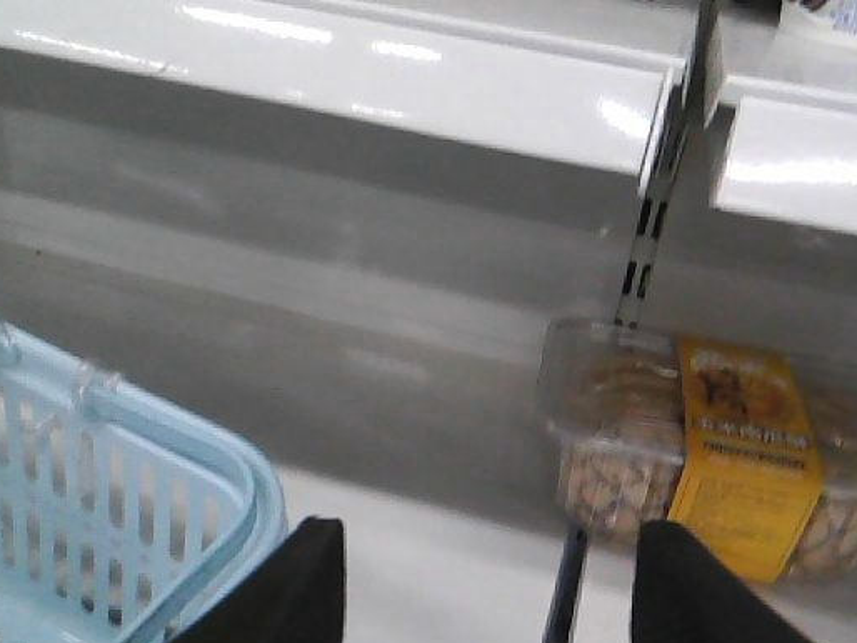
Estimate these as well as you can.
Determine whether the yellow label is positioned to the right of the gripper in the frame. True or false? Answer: true
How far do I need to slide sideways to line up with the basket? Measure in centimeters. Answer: 17.8 centimeters left, approximately.
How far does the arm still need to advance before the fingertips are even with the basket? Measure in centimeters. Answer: The basket: 25.0 centimeters.
